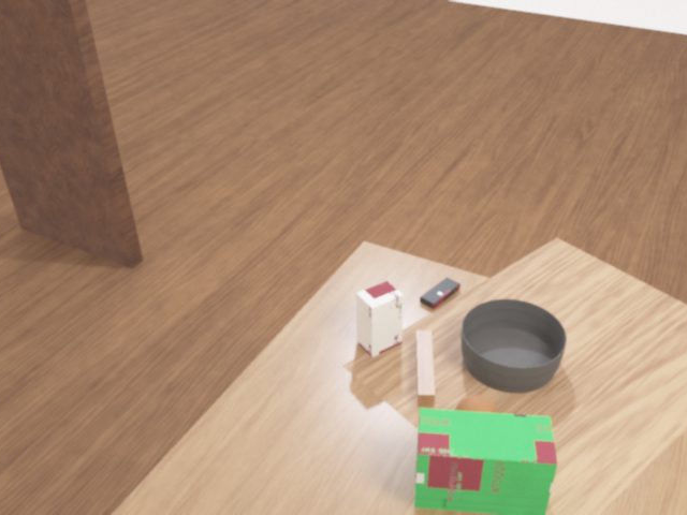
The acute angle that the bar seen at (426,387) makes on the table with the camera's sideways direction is 86°.
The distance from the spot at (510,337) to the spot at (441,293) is 5.3 inches.
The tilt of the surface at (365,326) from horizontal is 90°.
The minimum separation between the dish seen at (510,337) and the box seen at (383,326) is 3.3 inches.
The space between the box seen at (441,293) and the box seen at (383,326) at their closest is 3.3 inches.
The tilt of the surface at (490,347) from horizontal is 0°.
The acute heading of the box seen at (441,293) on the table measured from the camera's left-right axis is 47°.
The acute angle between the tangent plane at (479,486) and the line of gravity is 0°.
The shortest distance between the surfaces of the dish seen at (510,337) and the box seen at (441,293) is 3.2 inches.
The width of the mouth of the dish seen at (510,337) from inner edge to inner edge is 5.6 inches.
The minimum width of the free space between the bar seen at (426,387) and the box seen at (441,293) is 3.0 inches.
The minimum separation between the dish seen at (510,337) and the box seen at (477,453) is 4.8 inches.
